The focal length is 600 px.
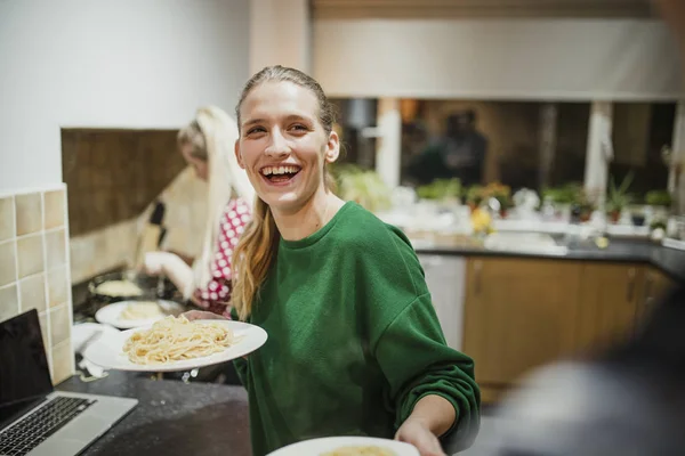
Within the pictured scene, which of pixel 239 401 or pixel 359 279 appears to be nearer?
pixel 359 279

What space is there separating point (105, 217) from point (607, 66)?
240 cm

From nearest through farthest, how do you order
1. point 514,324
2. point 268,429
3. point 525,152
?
point 268,429, point 514,324, point 525,152

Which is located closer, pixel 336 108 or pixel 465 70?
pixel 336 108

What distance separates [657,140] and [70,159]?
2.83 m

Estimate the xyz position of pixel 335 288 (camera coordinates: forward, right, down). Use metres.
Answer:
(0.69, -0.01, 0.07)

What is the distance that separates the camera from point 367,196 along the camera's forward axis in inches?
48.9

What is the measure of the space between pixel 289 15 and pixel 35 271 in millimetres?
699

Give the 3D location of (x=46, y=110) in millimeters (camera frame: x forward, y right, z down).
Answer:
(1003, -498, -199)

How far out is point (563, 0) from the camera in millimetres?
2902

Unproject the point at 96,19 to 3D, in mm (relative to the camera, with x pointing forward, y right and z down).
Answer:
(1015, -419, -354)

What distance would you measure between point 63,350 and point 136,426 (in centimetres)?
25

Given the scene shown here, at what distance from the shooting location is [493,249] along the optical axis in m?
2.55

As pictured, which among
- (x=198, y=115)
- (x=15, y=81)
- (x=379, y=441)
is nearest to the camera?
(x=379, y=441)

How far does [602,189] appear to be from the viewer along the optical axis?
3072 millimetres

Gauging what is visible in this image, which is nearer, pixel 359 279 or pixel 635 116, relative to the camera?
pixel 359 279

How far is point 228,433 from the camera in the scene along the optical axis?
938mm

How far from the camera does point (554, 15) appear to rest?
291 centimetres

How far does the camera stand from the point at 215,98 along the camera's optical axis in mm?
1017

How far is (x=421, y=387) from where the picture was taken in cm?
70

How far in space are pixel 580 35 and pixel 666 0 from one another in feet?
8.37

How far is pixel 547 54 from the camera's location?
9.54 feet

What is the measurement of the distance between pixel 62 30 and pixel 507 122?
8.31 feet
